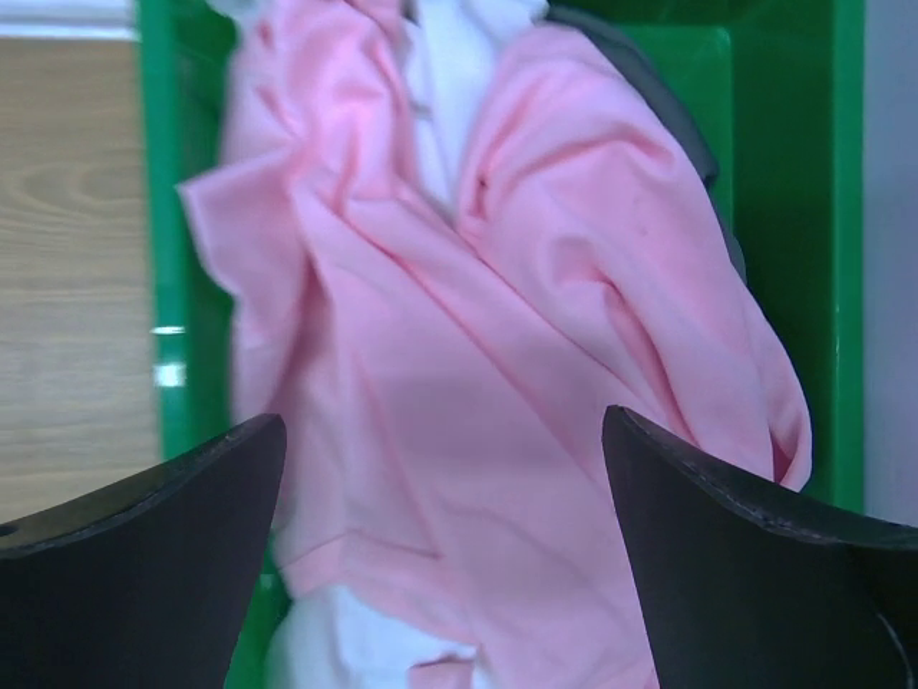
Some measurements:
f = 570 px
Operator: hmm, the light pink t-shirt located at (x=488, y=359)... left of my hand or right? Don't guess: give not visible if it isn't shown.
Robot: right
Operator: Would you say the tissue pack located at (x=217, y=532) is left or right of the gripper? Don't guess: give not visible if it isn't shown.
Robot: not visible
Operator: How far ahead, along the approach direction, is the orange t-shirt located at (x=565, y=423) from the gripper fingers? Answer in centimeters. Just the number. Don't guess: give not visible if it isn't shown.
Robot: not visible
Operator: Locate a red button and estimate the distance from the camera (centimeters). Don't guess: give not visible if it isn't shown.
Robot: not visible
